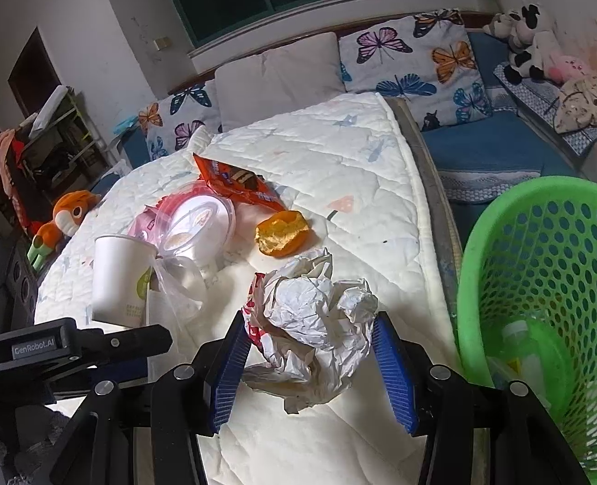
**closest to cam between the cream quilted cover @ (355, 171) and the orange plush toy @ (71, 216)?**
The cream quilted cover

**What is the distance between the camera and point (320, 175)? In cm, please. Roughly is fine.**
32 cm

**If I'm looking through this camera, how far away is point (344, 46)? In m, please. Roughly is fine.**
0.90 m

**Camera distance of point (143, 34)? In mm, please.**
1241 mm

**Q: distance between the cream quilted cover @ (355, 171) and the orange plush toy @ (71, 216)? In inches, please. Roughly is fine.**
28 in

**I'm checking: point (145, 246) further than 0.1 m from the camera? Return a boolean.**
True

